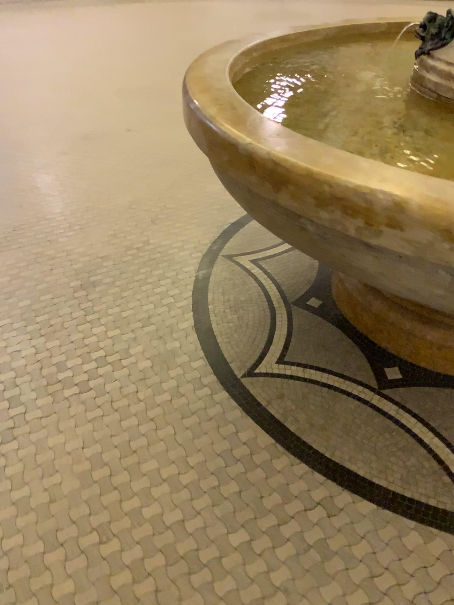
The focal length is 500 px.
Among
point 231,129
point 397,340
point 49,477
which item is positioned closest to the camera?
point 231,129

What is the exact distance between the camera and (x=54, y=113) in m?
3.64

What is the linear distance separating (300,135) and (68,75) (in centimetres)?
369

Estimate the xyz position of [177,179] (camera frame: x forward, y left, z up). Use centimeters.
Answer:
(275, 27, 64)

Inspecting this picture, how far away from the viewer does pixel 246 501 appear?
4.11ft

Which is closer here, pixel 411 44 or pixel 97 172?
pixel 411 44

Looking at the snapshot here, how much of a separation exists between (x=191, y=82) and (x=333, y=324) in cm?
94

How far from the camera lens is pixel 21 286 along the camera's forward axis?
197cm

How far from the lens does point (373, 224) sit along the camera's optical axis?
854mm

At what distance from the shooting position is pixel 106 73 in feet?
14.7

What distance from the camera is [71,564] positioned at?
3.70 feet

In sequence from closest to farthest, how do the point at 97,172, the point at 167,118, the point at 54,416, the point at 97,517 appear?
the point at 97,517, the point at 54,416, the point at 97,172, the point at 167,118

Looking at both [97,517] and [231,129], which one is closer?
[231,129]

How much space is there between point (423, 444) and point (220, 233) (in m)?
1.27

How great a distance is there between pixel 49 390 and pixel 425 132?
134 cm

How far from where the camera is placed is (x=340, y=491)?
1271 mm

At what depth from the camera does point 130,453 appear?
1359 millimetres

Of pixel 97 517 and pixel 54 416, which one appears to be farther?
pixel 54 416

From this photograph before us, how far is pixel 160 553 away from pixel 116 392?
0.52 m

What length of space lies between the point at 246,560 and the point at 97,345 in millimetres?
855

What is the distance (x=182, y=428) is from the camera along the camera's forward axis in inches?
56.2

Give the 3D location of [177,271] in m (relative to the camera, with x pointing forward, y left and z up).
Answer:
(2.04, 0.20, 0.10)

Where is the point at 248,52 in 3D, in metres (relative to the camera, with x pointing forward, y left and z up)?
(1.77, -0.08, 0.86)
